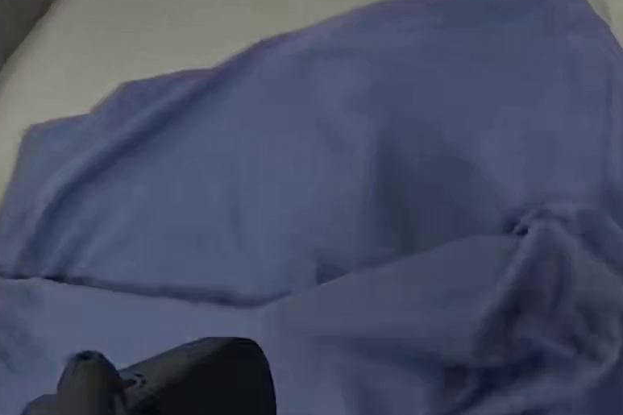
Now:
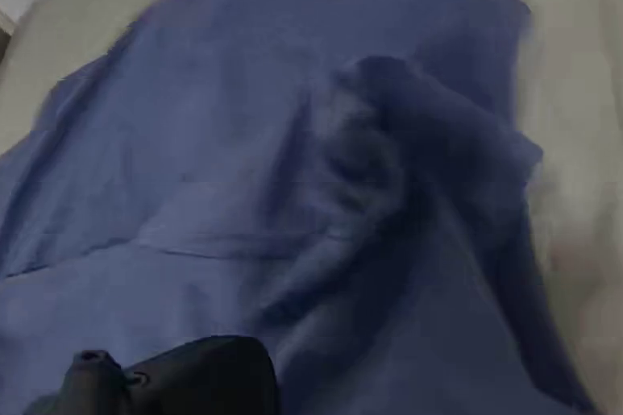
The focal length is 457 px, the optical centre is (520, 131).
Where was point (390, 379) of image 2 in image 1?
out of view
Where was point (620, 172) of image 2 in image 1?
out of view
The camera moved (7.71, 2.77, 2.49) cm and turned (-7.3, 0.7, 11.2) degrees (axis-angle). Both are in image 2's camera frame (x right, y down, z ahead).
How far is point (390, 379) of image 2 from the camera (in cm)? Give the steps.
Match in image 1: out of view, so can't triangulate
Depth: about 13.4 cm
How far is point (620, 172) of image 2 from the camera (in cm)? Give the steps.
Match in image 1: out of view, so can't triangulate
Depth: about 15.1 cm
